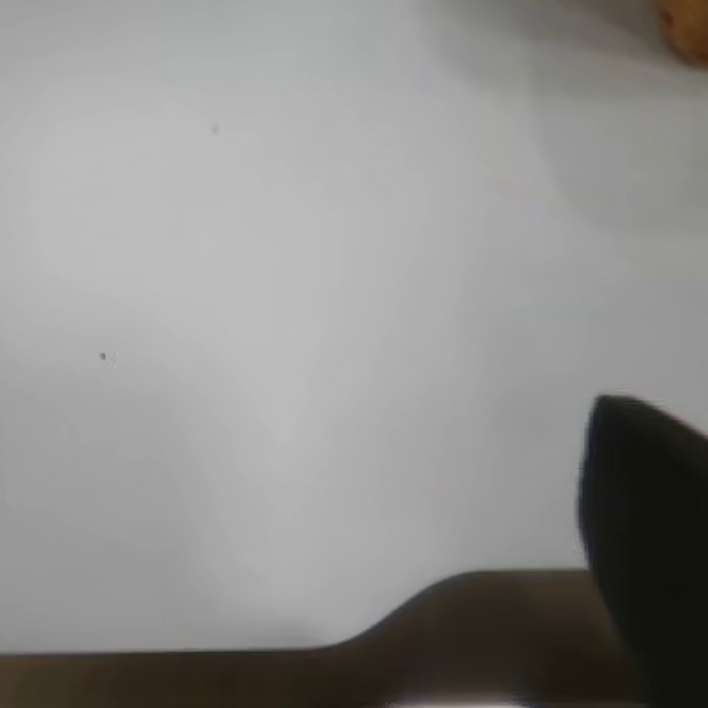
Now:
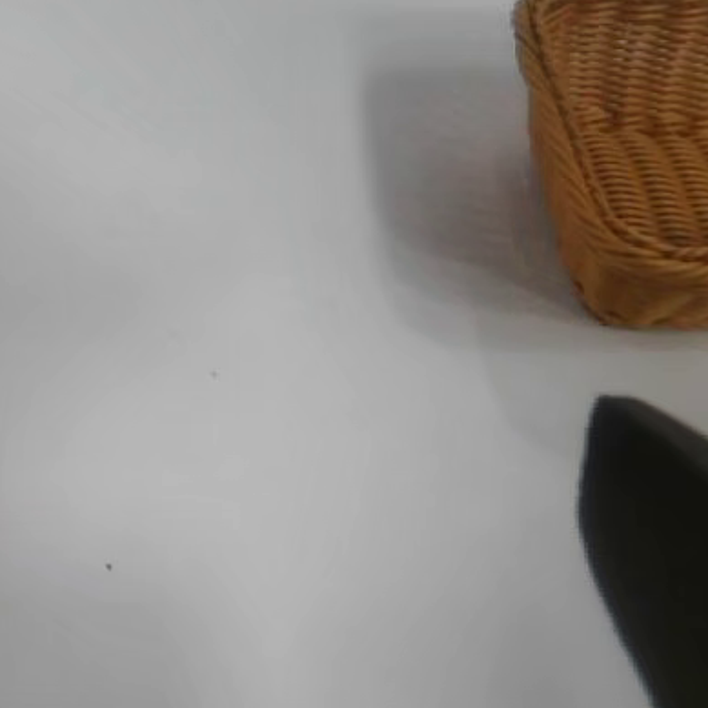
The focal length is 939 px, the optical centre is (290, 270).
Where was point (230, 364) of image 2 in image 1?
[238, 111]
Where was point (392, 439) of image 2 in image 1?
[424, 206]
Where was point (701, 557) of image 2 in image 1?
on the gripper
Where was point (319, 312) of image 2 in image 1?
[346, 43]
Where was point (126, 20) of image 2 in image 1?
out of view
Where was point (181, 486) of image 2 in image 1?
[182, 259]
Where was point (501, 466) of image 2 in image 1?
[547, 240]
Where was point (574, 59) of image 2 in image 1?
out of view
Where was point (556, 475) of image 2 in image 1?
[608, 251]
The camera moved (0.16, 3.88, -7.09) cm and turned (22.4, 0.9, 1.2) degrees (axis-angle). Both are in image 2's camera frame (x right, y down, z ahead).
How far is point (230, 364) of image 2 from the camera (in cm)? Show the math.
Same point in image 1: (238, 111)
Lens distortion: small
Corrected for the turn = (238, 111) rotated by (-22.4, -0.9, -1.2) degrees = (223, 484)
Parallax in y = 484 - 364 = 120 px
Pixels from centre = 484 - 270 = 214 px
Depth = (focal length * move down - pixels from centre * move ahead) / parallax = (939 * 3.88 - 214 * (-7.09)) / 120 = (3643.32 - (-1517.26)) / 120 = 5160.58 / 120 = 43.0 cm
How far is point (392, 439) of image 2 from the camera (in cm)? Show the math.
Same point in image 1: (424, 206)
Lens distortion: small
Corrected for the turn = (424, 206) rotated by (-22.4, -0.9, -1.2) degrees = (418, 581)
Parallax in y = 581 - 439 = 142 px
Pixels from centre = 581 - 270 = 311 px
Depth = (focal length * move down - pixels from centre * move ahead) / parallax = (939 * 3.88 - 311 * (-7.09)) / 142 = (3643.32 - (-2204.99)) / 142 = 5848.31 / 142 = 41.2 cm
